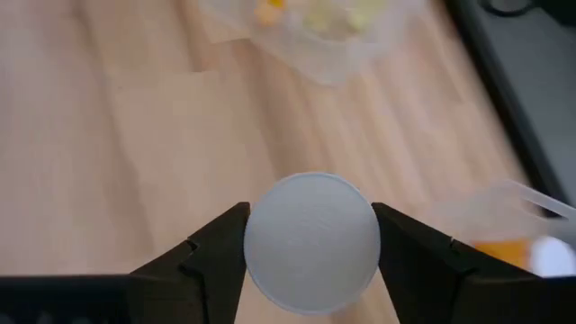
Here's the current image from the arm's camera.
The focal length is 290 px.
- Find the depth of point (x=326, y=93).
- approximately 284 millimetres
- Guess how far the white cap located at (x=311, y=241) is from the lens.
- approximately 93 millimetres
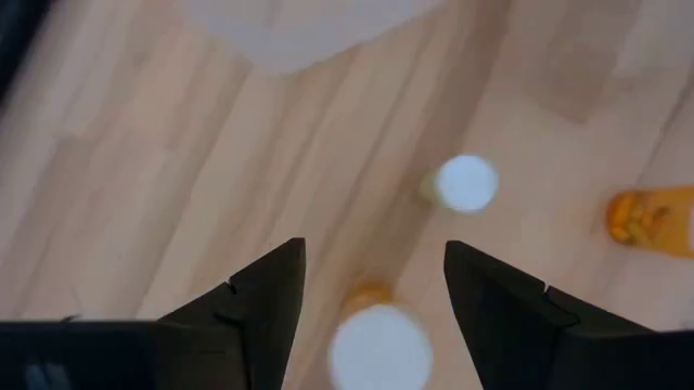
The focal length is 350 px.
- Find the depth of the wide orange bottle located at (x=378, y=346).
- approximately 152 millimetres
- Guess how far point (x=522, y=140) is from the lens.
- approximately 219 millimetres
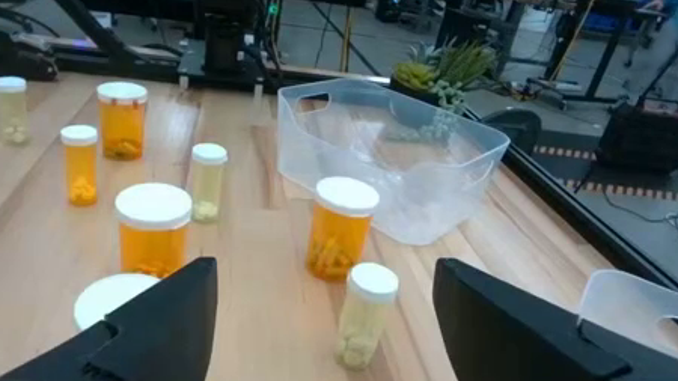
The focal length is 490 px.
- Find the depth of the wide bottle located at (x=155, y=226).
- approximately 279 millimetres
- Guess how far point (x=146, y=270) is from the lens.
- approximately 294 millimetres
